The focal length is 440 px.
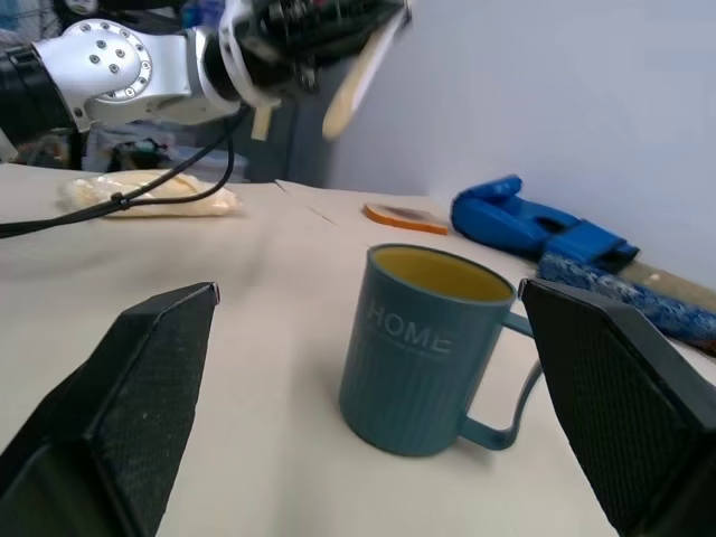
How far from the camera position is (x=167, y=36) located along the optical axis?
29.2cm

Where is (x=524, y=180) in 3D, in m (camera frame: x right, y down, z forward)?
(0.328, -0.167, 0.837)

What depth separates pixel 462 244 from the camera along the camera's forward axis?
694 mm

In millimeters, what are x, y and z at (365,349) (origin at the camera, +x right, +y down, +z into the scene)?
(7, 41, 222)

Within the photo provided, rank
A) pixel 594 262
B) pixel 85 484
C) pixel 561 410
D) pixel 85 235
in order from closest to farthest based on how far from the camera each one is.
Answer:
pixel 85 484, pixel 561 410, pixel 85 235, pixel 594 262

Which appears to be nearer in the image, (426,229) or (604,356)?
(604,356)

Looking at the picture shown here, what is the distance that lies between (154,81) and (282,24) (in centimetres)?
9.6

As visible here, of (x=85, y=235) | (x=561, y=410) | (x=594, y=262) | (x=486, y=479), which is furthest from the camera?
(x=594, y=262)

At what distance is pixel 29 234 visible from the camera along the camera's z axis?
0.376 meters

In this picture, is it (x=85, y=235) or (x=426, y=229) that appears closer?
(x=85, y=235)

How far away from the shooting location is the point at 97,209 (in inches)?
15.73

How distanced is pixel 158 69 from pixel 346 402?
0.245 m

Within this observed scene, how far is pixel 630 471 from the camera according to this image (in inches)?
2.57

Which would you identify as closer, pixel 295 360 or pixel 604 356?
pixel 604 356

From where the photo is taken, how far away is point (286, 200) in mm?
694

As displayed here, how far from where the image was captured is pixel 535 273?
62.1 centimetres

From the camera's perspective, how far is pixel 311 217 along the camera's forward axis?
63.1 centimetres

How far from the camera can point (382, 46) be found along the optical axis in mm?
254

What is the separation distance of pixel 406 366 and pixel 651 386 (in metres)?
0.150

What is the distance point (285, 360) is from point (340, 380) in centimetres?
3.8

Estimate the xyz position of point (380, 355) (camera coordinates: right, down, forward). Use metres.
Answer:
(0.014, 0.042, 0.213)

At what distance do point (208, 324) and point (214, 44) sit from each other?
0.850 feet

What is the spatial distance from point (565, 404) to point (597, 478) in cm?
1.4
